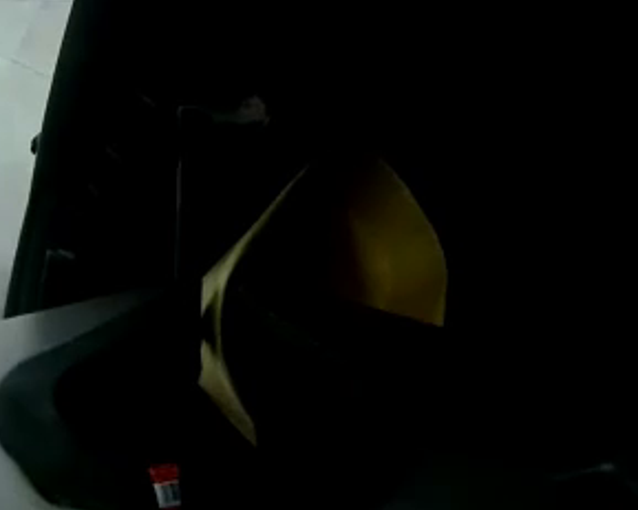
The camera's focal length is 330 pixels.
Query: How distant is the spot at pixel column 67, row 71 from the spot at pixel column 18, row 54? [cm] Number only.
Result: 93.1
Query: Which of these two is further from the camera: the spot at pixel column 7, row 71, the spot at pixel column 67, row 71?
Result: spot at pixel column 7, row 71
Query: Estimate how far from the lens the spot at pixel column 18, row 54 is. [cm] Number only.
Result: 56.9
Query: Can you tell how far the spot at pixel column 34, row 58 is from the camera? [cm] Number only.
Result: 60.7
